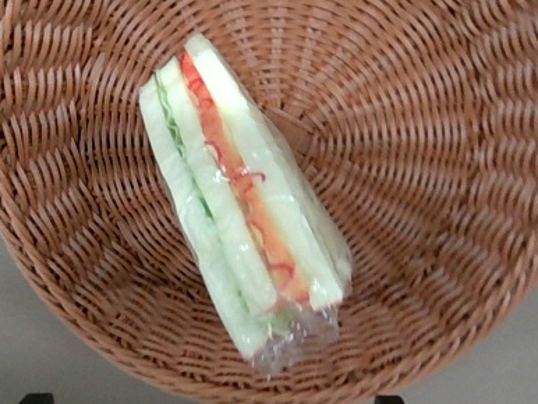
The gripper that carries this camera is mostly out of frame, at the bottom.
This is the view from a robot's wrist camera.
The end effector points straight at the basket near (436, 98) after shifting 106 millimeters right and 100 millimeters up.
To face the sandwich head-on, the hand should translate 6 millimeters right and 48 millimeters up.
